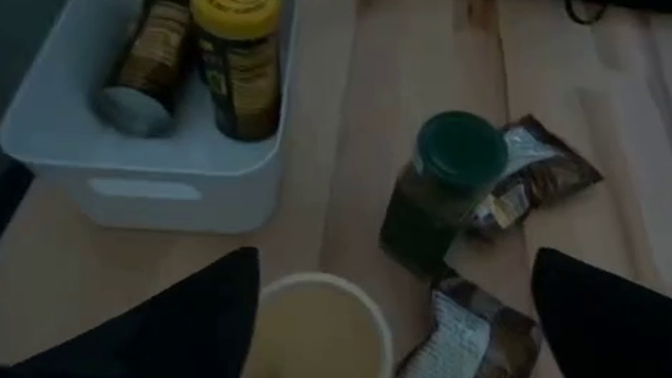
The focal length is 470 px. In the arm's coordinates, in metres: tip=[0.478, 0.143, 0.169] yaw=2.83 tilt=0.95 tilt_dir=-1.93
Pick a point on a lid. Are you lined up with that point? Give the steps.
Lid: at (313, 352)
Going straight down, the gripper lands at: (375, 346)
Offset right in the picture ≈ -0.021 m
Offset up in the picture ≈ -0.003 m
Picture right, in the arm's axes = (cos(yaw), sin(yaw)) = (cos(2.83), sin(2.83)) = (-0.952, 0.307)
Picture up, in the arm's axes = (-sin(yaw), cos(yaw)) = (-0.307, -0.952)
Move = offset right × picture right + offset up × picture up = -0.021 × (-0.952, 0.307) + (-0.003) × (-0.307, -0.952) = (0.021, -0.004) m
Target = tip + move = (0.478, 0.143) + (0.021, -0.004) = (0.499, 0.139) m
Length of the move = √(0.021² + (-0.004)²) = 0.021 m
Lined up (within 0.02 m)? 0.021 ≥ 0.02, so no
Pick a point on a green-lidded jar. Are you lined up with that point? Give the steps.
Green-lidded jar: at (430, 197)
Going straight down, the gripper lands at: (375, 346)
Offset right in the picture ≈ 0.031 m
Offset up in the picture ≈ 0.078 m
Picture right, in the arm's axes = (cos(yaw), sin(yaw)) = (cos(2.83), sin(2.83)) = (-0.952, 0.307)
Picture up, in the arm's axes = (-sin(yaw), cos(yaw)) = (-0.307, -0.952)
Move = offset right × picture right + offset up × picture up = 0.031 × (-0.952, 0.307) + 0.078 × (-0.307, -0.952) = (-0.053, -0.065) m
Target = tip + move = (0.478, 0.143) + (-0.053, -0.065) = (0.425, 0.078) m
Length of the move = √((-0.053)² + (-0.065)²) = 0.084 m
Lined up (within 0.02 m)? 0.084 ≥ 0.02, so no
